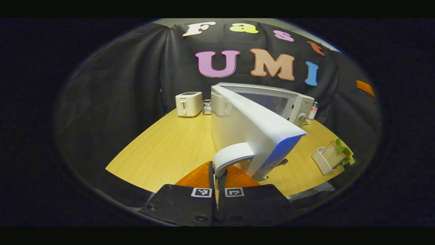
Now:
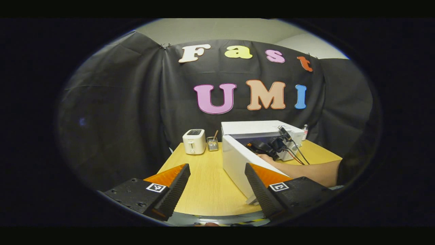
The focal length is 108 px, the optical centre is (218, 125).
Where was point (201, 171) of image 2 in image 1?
[185, 135]
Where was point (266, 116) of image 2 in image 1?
[272, 84]
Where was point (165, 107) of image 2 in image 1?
[165, 72]
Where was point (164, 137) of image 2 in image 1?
[161, 102]
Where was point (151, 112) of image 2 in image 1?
[151, 76]
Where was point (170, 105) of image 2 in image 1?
[170, 70]
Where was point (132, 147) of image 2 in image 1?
[127, 110]
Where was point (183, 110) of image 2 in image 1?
[183, 74]
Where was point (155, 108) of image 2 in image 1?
[155, 73]
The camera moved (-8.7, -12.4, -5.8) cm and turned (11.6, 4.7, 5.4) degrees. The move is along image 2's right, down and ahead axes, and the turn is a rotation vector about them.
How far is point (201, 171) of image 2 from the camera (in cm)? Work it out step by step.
In image 1: (185, 135)
Lens distortion: too large to triangulate
Estimated depth ≈ 51.8 cm
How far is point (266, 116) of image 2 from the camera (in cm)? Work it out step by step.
In image 1: (272, 84)
Lens distortion: too large to triangulate
Estimated depth ≈ 82.6 cm
